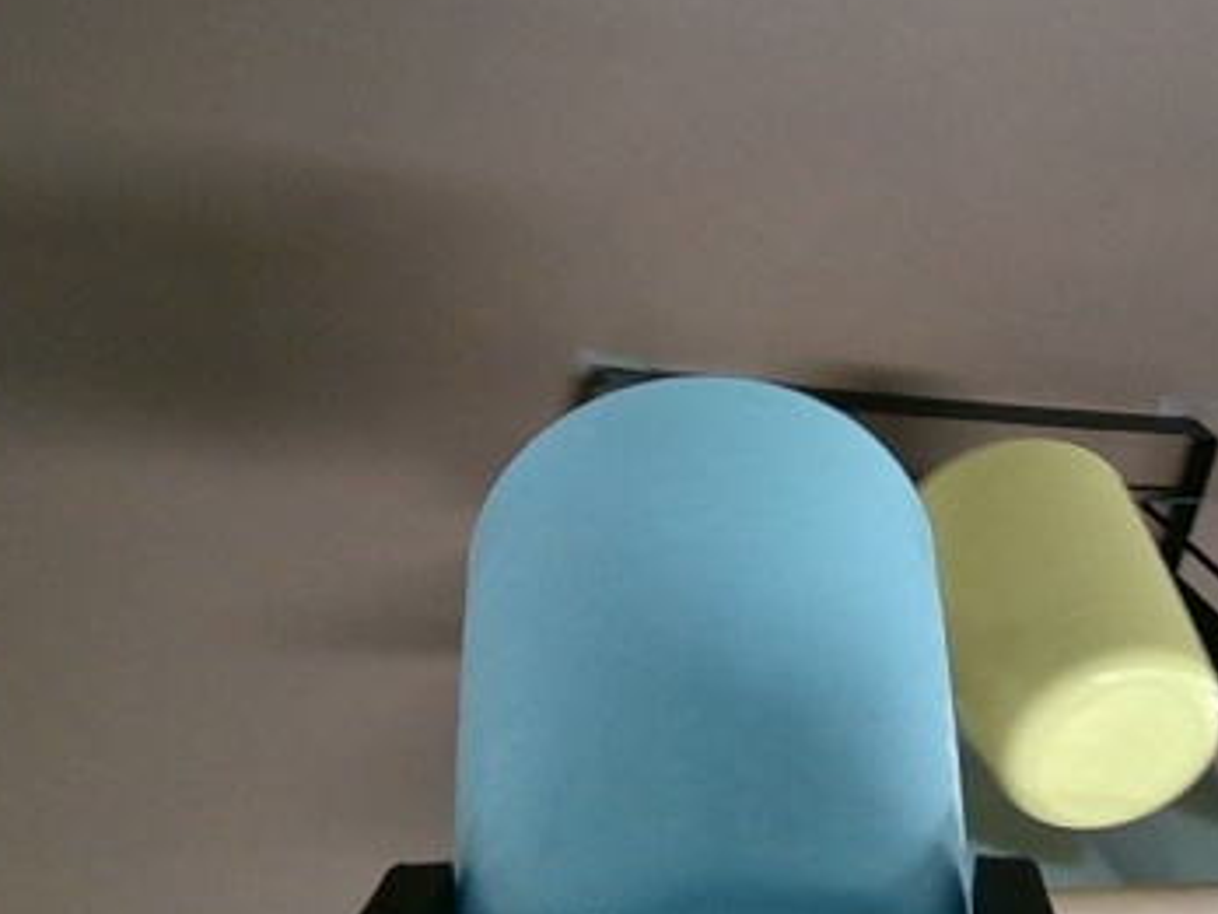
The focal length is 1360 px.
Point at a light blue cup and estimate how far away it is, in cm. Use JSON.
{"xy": [708, 796], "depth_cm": 13.7}
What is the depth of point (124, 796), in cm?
43.5
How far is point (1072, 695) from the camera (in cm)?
29.2
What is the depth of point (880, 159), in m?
0.421
